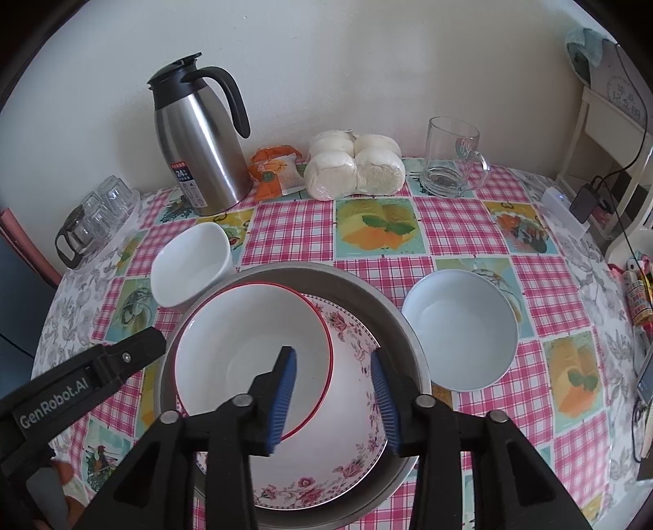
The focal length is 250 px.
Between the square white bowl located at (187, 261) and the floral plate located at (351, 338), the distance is 24.5 cm.
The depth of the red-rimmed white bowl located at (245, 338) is 21.0 cm.
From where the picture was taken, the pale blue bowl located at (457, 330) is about 21.9 cm away.
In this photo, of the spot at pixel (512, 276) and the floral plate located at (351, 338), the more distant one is the spot at pixel (512, 276).
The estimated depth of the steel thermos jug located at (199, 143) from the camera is 28.8 cm.
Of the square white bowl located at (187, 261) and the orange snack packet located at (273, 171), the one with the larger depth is the orange snack packet.
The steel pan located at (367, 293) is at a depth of 20.8 cm.
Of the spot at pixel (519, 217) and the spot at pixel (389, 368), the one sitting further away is the spot at pixel (519, 217).
